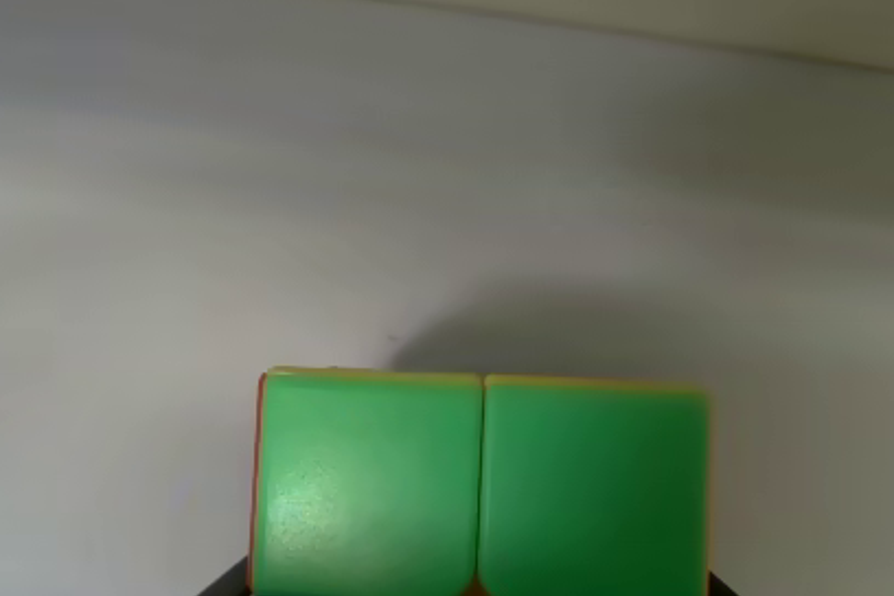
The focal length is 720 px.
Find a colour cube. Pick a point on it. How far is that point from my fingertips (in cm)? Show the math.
Where the fingertips would meet: at (476, 573), depth ≈ 9.9 cm
Colour cube: at (480, 557), depth ≈ 8.5 cm
Forward = object depth - fingertip depth = 8.5 - 9.9 = -1.4 cm
Right of the fingertips ≈ 0.1 cm
Down from the fingertips ≈ -0.6 cm
Total distance = √(forward² + right² + down²) = √((-1.4)² + 0.1² + (-0.6)²) = 1.5 cm
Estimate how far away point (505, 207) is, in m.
0.170
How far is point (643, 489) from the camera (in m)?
0.085
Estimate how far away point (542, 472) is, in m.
0.085
